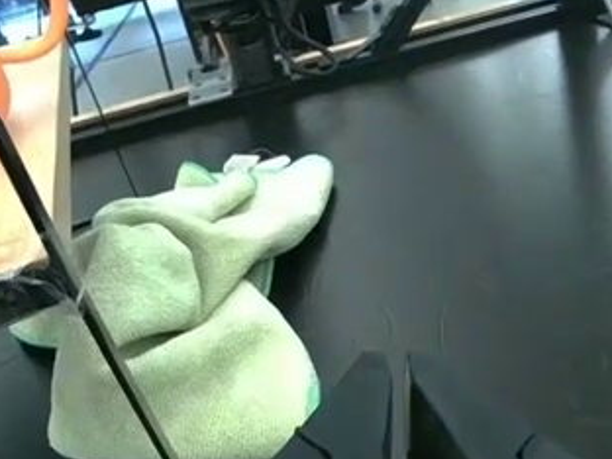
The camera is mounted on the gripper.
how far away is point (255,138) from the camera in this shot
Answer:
61.4 centimetres
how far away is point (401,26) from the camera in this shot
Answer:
71.7 centimetres
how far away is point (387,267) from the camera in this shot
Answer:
37.1 centimetres
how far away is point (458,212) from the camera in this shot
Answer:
40.5 centimetres
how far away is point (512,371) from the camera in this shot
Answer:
27.6 centimetres
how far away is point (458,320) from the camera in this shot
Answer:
31.5 centimetres
